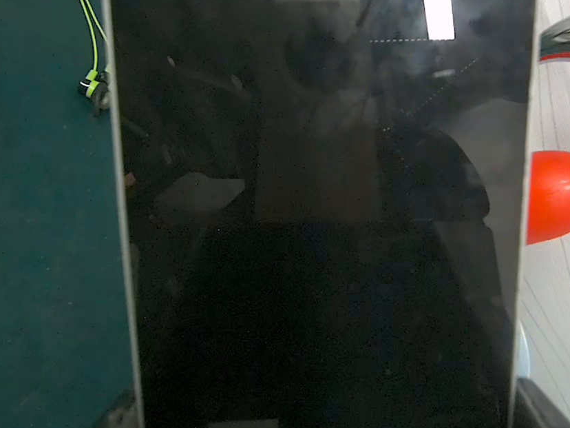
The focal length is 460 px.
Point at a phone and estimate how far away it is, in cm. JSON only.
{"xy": [325, 52], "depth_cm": 7.8}
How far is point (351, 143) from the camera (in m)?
0.08
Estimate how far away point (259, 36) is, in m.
0.08
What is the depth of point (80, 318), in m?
0.29
